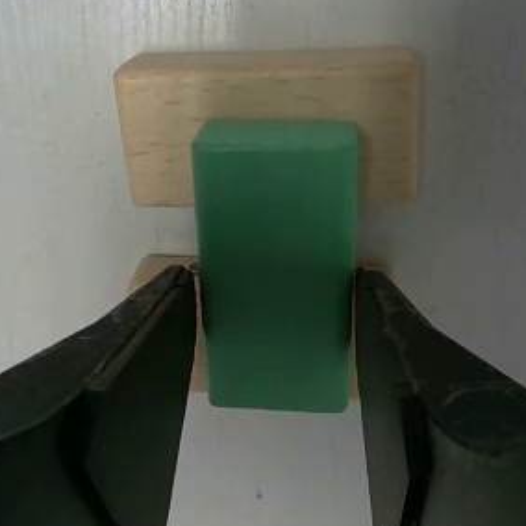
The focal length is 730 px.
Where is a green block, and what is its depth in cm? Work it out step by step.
Location: (273, 180)
Edges: (200, 266), (352, 266)
Apparent size = 352 - 200 = 152 px
Real size ≈ 3.0 cm
Depth = focal length · real size / apparent size = 730 · 3.0 / 152 = 14.4 cm
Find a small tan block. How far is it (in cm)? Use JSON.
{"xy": [369, 86], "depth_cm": 14.0}
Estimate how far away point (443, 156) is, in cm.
15.8
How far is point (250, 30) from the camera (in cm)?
15.0
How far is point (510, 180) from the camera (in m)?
0.159
